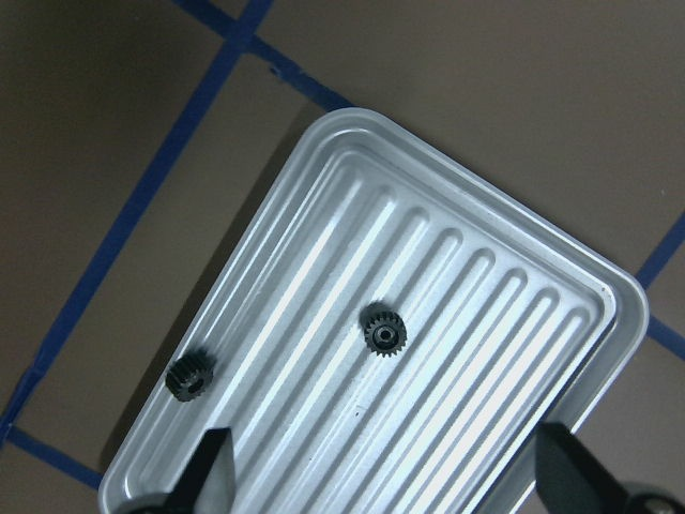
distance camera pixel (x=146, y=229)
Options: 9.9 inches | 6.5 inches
9.9 inches

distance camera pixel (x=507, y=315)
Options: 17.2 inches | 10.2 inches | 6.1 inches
10.2 inches

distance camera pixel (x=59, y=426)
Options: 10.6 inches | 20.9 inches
10.6 inches

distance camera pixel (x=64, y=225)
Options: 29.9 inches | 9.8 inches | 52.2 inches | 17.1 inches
9.8 inches

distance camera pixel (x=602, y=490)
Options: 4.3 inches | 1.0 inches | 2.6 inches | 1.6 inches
4.3 inches

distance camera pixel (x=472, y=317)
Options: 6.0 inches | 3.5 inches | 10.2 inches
10.2 inches

